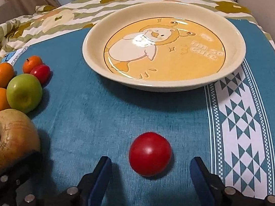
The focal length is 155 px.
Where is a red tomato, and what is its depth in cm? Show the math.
Location: (150, 153)
Opposite edges: (138, 173), (161, 136)
Size in the image = sqrt((161 - 138)**2 + (173 - 136)**2) = 44 px
Actual size ~ 3.3 cm
Distance = focal length * actual size / size in the image = 155 * 3.3 / 44 = 11.6 cm
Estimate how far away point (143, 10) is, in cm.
21.1
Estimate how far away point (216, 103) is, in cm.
14.6
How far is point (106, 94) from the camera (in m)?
0.163
